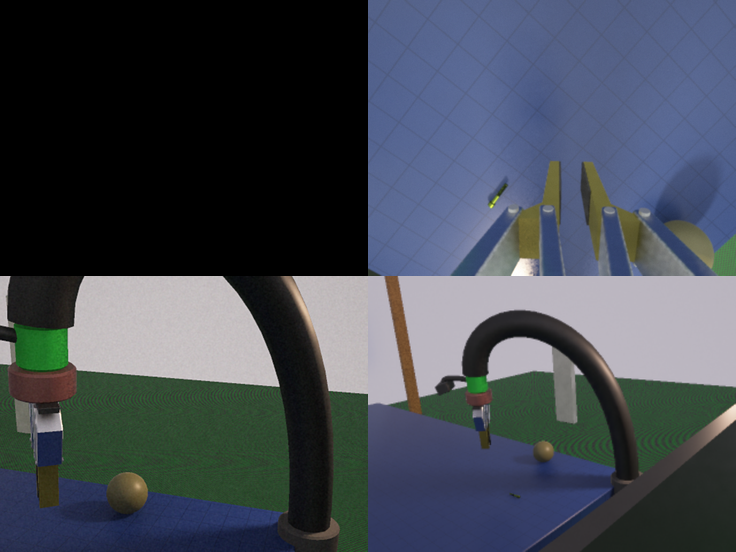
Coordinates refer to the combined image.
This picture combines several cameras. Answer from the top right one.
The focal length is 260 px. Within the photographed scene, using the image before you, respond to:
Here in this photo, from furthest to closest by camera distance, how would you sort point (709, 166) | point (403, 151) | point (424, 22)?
point (709, 166) → point (403, 151) → point (424, 22)

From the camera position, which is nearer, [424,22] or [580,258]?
[424,22]

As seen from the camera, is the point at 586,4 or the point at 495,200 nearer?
the point at 586,4

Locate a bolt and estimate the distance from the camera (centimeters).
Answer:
(497, 196), 29.8 centimeters

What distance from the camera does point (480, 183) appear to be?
0.980 feet

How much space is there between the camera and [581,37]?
26.6 cm

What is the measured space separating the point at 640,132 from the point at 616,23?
121 millimetres

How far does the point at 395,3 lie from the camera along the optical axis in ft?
0.80

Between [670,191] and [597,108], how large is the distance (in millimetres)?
146

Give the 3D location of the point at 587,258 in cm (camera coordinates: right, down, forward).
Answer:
(4.6, 16.0, 34.2)

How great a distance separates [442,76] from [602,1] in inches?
7.04

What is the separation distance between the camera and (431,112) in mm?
272

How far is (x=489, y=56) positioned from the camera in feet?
0.86

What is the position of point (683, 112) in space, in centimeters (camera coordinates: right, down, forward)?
(15.3, -2.9, 29.9)

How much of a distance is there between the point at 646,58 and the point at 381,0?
267mm

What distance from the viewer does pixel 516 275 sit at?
0.34 meters

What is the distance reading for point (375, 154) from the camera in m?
0.28

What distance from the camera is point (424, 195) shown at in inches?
11.67
